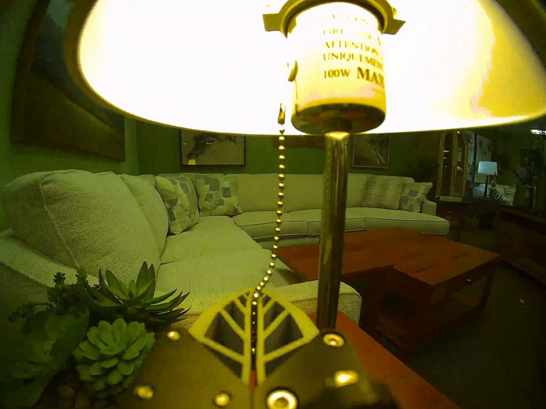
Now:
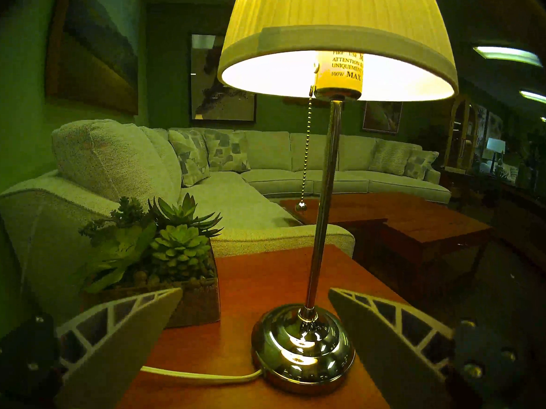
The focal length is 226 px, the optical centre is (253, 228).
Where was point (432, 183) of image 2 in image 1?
[429, 214]
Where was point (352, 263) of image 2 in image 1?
[359, 332]
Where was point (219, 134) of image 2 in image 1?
[209, 179]
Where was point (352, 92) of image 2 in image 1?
[368, 112]
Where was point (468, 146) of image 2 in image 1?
[459, 172]
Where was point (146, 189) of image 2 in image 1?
[110, 249]
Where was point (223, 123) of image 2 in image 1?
[213, 167]
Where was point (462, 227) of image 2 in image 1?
[470, 261]
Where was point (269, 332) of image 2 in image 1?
out of view
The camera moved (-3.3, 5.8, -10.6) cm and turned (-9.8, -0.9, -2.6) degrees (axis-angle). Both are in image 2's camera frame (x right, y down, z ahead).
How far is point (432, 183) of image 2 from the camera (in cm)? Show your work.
In image 1: (429, 214)
Lens distortion: too large to triangulate
Depth by eye ≈ 235.0 cm
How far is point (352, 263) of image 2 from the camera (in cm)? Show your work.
In image 1: (359, 332)
Lens distortion: too large to triangulate
Depth by eye ≈ 54.6 cm
